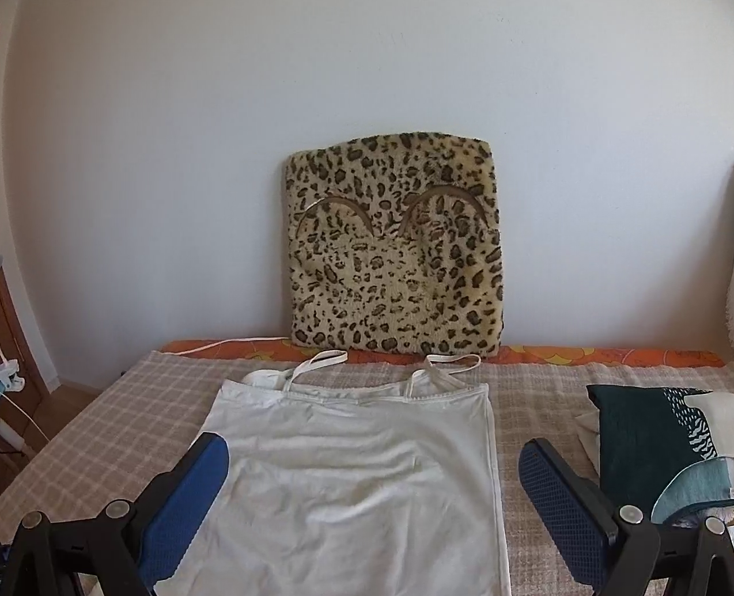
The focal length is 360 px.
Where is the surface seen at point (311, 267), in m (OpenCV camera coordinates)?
(-0.095, -0.053, 0.611)

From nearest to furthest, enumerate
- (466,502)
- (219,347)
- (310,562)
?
1. (310,562)
2. (466,502)
3. (219,347)

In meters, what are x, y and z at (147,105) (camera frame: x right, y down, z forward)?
(-0.521, -0.477, 0.643)

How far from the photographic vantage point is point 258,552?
254 millimetres

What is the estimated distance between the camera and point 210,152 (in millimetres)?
649

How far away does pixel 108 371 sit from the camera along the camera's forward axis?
1047mm

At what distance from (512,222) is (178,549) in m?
0.609

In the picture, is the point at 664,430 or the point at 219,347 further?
the point at 219,347

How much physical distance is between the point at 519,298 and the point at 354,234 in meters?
0.312

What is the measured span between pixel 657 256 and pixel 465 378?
448 millimetres

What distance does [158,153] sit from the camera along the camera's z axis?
0.680 meters

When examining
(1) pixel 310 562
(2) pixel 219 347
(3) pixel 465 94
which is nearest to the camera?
(1) pixel 310 562

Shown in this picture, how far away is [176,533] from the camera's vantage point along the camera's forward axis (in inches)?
2.45

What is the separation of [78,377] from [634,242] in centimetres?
192.0

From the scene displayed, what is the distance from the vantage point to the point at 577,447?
0.322 metres

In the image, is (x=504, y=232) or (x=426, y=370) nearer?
(x=426, y=370)

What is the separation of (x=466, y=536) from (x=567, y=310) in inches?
18.58

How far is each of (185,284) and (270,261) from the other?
26.1 centimetres

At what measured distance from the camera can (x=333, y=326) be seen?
1.977 ft

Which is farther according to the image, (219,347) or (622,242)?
(219,347)

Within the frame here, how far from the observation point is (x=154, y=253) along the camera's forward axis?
78.2cm

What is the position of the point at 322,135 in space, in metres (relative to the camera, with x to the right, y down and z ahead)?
(-0.078, -0.292, 0.585)

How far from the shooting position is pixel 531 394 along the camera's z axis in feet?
1.387
